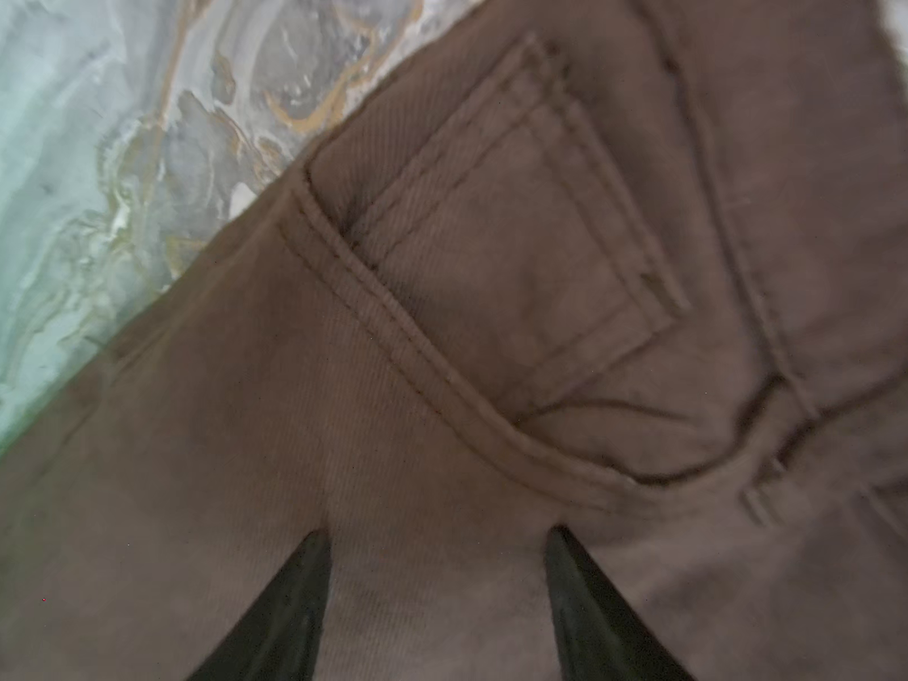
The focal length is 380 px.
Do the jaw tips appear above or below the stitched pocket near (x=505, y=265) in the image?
below
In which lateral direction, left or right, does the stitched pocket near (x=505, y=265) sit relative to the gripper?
right
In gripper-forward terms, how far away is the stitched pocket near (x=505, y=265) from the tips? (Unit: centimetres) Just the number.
2.3
